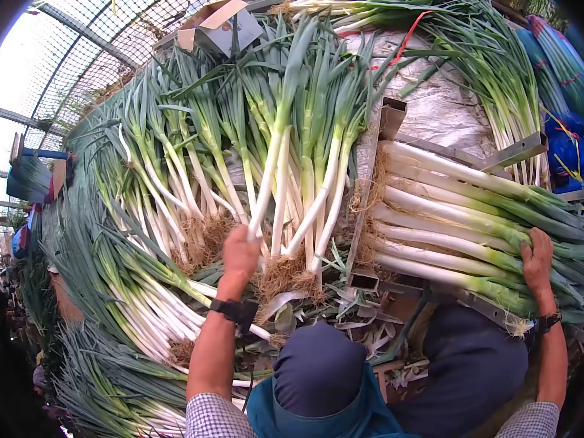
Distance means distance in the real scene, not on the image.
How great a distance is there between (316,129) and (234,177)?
1.014 ft

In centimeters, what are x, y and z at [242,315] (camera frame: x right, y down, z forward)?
(-9.6, 18.7, 39.9)

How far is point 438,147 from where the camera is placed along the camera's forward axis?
1.374 ft

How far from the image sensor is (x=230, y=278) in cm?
40.8

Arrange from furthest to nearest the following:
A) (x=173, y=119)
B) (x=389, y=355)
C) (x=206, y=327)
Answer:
(x=173, y=119), (x=389, y=355), (x=206, y=327)

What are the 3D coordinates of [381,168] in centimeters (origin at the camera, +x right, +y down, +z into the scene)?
(15.4, -8.8, 36.0)

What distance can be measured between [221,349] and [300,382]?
14.9 cm

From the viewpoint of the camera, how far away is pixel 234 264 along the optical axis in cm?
43.3

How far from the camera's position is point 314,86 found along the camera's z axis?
1.893 feet

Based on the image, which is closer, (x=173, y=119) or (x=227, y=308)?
(x=227, y=308)

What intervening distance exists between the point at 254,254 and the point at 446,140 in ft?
2.25

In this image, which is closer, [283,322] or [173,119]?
[283,322]

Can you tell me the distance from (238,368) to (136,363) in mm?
437

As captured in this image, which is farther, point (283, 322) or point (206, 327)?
point (283, 322)

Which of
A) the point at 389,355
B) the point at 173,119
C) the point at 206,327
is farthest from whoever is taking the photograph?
the point at 173,119

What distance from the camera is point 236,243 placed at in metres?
0.44

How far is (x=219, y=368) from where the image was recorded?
292 millimetres

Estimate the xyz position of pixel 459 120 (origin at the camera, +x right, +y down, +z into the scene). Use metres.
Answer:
(0.595, -0.358, 0.577)

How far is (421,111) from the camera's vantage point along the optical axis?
0.61m

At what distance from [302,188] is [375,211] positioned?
25.4 centimetres

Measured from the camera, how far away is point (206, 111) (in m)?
0.67

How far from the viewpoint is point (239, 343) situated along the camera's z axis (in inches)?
25.21

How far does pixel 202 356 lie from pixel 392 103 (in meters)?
0.50
